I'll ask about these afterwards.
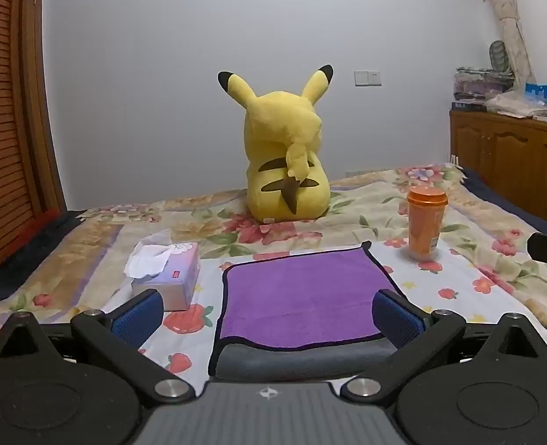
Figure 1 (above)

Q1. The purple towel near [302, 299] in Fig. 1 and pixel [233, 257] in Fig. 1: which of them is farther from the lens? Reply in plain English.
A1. Between the purple towel near [302, 299] in Fig. 1 and pixel [233, 257] in Fig. 1, the greater distance from the camera belongs to pixel [233, 257] in Fig. 1.

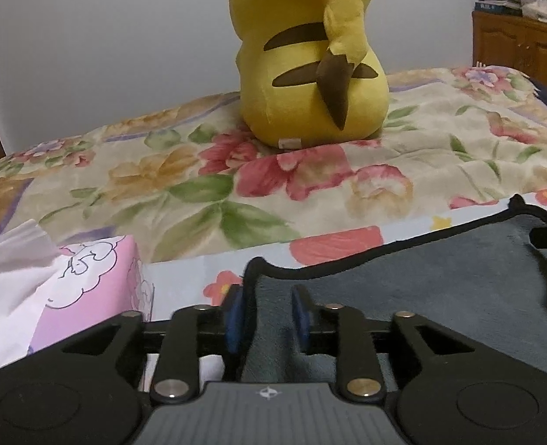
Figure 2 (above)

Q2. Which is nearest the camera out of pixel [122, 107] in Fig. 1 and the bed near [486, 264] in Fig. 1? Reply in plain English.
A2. Comparing how far pixel [122, 107] in Fig. 1 and the bed near [486, 264] in Fig. 1 are from the camera, the nearer is the bed near [486, 264] in Fig. 1.

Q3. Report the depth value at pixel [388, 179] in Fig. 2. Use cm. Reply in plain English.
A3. The distance between the lens and pixel [388, 179] in Fig. 2 is 36.2 cm.

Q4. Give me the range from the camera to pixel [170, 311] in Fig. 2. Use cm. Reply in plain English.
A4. Pixel [170, 311] in Fig. 2 appears at a camera distance of 21.2 cm.

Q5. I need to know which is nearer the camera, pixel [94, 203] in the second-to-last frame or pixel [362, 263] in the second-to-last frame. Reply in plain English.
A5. Comparing pixel [94, 203] in the second-to-last frame and pixel [362, 263] in the second-to-last frame, the smaller distance from the camera belongs to pixel [362, 263] in the second-to-last frame.

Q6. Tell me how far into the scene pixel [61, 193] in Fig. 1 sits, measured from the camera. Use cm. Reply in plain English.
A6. The distance between the camera and pixel [61, 193] in Fig. 1 comes out to 170.1 cm.

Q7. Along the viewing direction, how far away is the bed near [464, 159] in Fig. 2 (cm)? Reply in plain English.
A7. The z-distance from the camera to the bed near [464, 159] in Fig. 2 is 38.3 cm.

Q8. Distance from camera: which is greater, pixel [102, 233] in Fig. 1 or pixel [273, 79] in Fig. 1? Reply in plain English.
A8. Ranking pixel [102, 233] in Fig. 1 and pixel [273, 79] in Fig. 1 by depth, the farther comes out as pixel [273, 79] in Fig. 1.

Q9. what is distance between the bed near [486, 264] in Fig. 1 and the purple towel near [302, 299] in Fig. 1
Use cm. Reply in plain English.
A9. Going straight from the bed near [486, 264] in Fig. 1 to the purple towel near [302, 299] in Fig. 1 covers 39.1 cm.

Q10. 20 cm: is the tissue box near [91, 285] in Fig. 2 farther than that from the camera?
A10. no

